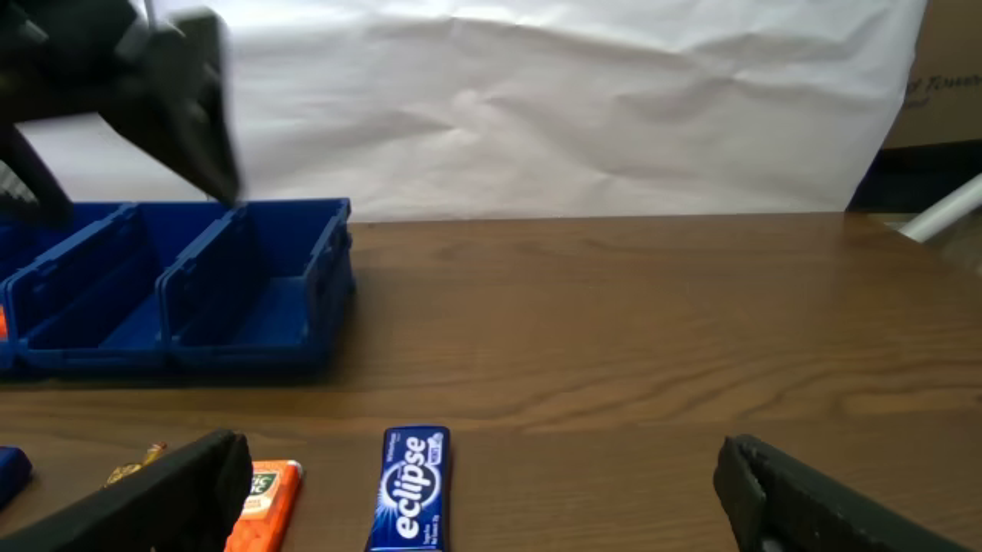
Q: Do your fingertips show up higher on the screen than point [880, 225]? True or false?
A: False.
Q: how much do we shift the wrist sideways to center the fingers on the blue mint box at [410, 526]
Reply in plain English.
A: Should be 4 centimeters to the left.
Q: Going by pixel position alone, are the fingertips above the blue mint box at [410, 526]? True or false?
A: True.
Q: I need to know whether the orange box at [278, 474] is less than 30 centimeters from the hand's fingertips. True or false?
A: true
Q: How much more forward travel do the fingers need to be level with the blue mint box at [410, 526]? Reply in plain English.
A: 8 centimeters forward.
